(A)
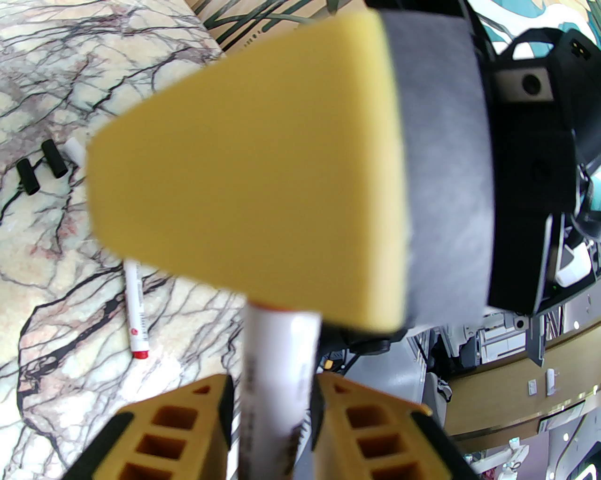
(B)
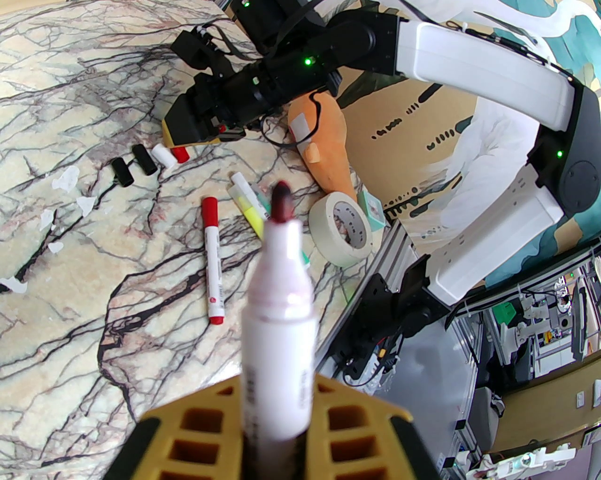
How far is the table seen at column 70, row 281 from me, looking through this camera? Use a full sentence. Seen from the camera, the table seen at column 70, row 281 lies at a depth of 232 mm.
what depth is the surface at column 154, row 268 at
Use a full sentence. In this image, the depth of the surface at column 154, row 268 is roughly 293 mm.
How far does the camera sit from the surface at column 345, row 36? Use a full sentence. The camera sees the surface at column 345, row 36 at a depth of 212 mm.
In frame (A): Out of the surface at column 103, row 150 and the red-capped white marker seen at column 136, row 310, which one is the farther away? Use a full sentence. Of the surface at column 103, row 150 and the red-capped white marker seen at column 136, row 310, the camera is farther from the red-capped white marker seen at column 136, row 310.
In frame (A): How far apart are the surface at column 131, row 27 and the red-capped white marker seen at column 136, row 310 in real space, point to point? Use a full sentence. A straight line from the surface at column 131, row 27 to the red-capped white marker seen at column 136, row 310 would be 408 mm long.
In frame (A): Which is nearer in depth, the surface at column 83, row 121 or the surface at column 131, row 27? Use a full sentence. Of the surface at column 131, row 27 and the surface at column 83, row 121, the one nearer the lens is the surface at column 83, row 121.
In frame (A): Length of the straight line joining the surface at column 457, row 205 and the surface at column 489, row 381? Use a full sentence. From the surface at column 457, row 205 to the surface at column 489, row 381 it is 3523 mm.
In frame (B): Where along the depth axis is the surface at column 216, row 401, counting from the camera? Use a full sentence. The estimated depth of the surface at column 216, row 401 from the camera is 70 mm.
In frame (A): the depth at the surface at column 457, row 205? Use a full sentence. The range from the camera to the surface at column 457, row 205 is 33 mm.
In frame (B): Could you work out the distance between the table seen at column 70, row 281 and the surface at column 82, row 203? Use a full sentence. From the table seen at column 70, row 281 to the surface at column 82, row 203 it is 81 mm.
